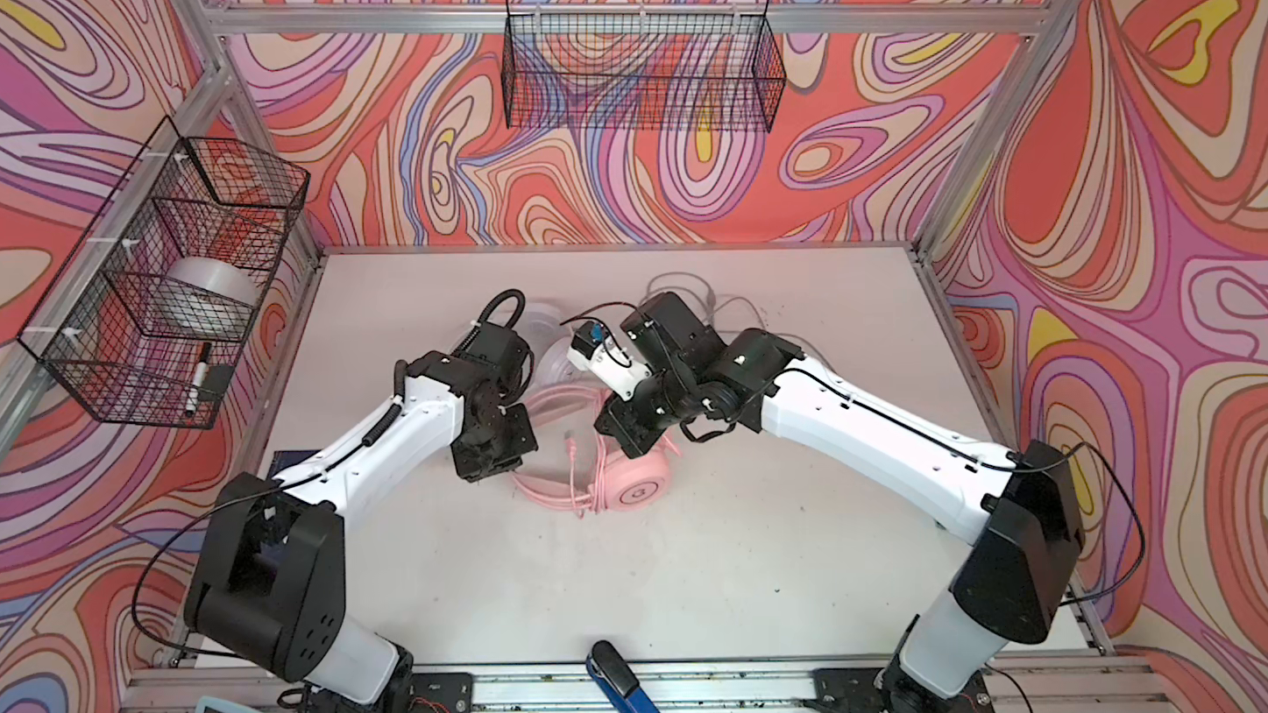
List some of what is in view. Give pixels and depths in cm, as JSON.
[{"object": "white tape roll", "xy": [211, 297], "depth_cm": 70.6}, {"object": "blue black stapler", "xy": [607, 665], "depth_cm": 72.9}]
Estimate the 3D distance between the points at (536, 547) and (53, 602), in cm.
52.5
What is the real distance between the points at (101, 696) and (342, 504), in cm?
53.7
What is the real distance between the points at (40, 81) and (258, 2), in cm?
33.8
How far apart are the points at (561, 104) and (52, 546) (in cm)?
86.9
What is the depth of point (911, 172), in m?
1.180
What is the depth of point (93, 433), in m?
0.724
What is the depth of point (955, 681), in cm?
60.6
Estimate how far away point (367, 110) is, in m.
1.059
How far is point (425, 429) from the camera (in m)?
0.567
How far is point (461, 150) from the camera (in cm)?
111.7
